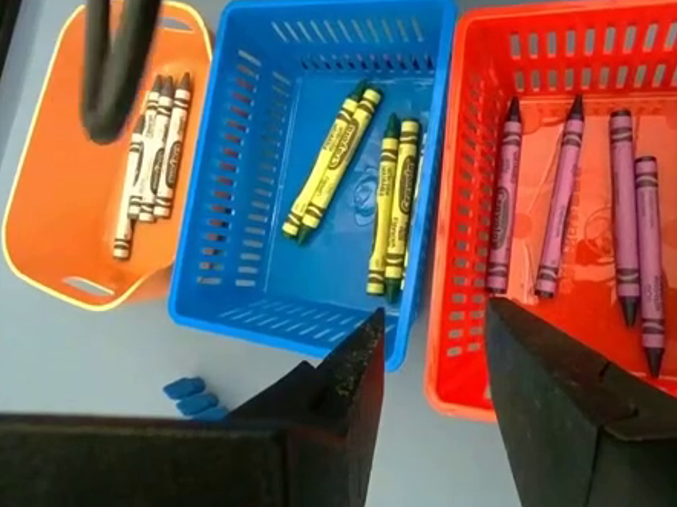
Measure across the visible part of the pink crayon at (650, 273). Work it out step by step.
True size ≈ 9.0 cm
Edge pixels: (645, 156), (655, 375)
Apparent size = √((655 - 645)² + (375 - 156)²) = 219 px
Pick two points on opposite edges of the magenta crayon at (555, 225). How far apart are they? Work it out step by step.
True size ≈ 9.0 cm
Edge pixels: (543, 296), (580, 95)
Apparent size = √((580 - 543)² + (296 - 95)²) = 204 px
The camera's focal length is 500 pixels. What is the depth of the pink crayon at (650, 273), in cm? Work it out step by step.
Depth = focal length · true size / apparent size = 500 · 9.0 / 219 = 20.5 cm
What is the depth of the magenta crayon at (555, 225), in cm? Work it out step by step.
Depth = focal length · true size / apparent size = 500 · 9.0 / 204 = 22.1 cm
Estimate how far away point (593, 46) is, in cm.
19.3
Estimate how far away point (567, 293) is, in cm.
21.7
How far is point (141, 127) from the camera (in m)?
0.304
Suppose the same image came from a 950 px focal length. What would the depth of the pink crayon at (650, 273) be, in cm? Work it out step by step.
Depth = focal length · true size / apparent size = 950 · 9.0 / 219 = 39.0 cm
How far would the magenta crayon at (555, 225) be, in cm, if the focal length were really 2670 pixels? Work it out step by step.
Depth = focal length · true size / apparent size = 2670 · 9.0 / 204 = 117.8 cm
